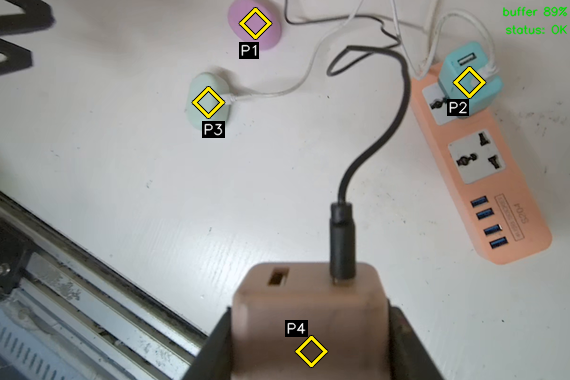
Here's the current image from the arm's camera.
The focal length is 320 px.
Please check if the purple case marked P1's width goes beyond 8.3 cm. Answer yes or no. No.
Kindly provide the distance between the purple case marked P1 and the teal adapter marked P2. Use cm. Around 21.9 cm.
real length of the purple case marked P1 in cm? Around 6.1 cm.
